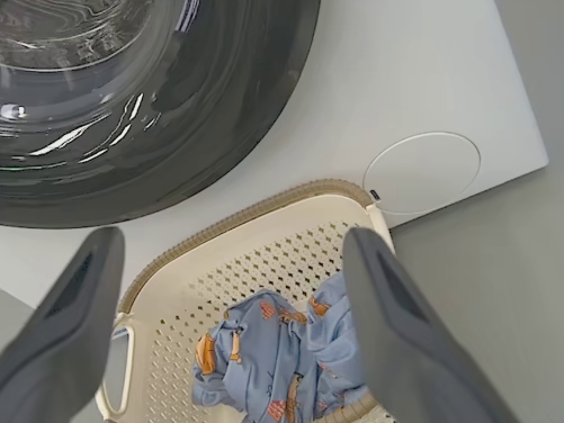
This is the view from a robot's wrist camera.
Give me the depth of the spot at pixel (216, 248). 55.4 cm
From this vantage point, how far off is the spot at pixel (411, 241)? 57.8 cm
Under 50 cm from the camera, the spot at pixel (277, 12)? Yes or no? Yes
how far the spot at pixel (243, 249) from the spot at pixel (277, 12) 27.1 cm
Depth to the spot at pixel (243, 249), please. 55.5 cm
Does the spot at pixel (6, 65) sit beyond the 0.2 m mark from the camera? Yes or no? Yes
